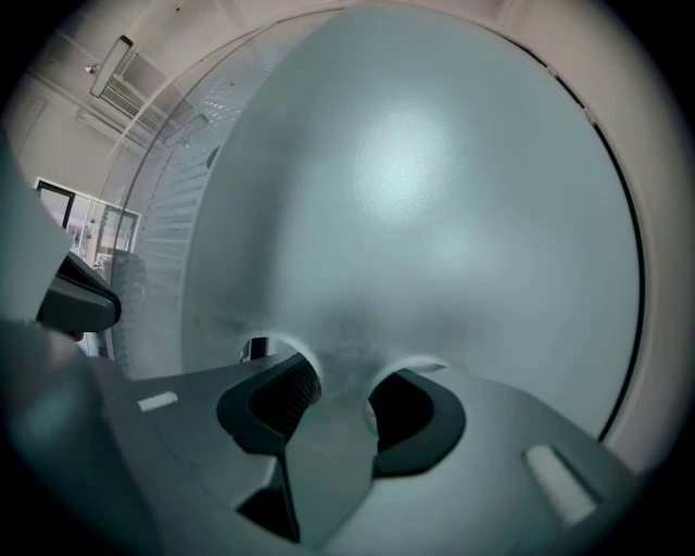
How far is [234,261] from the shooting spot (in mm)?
109

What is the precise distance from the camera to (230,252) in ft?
0.357

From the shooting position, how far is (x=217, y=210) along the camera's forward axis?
0.109 meters

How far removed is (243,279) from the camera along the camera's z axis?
0.108 meters

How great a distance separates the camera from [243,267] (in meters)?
0.108

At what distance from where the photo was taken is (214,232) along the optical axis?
108mm

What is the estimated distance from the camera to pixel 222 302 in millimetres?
108
